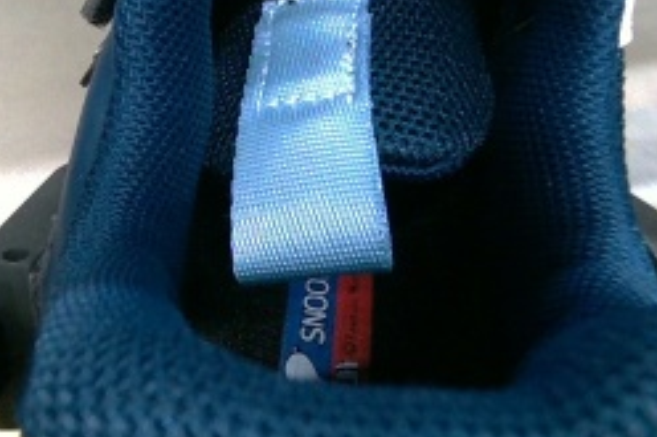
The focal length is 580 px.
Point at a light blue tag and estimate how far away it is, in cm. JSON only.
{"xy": [308, 231], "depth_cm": 6.9}
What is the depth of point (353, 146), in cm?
7.1
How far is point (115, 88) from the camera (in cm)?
6.9
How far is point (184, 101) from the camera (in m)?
0.071
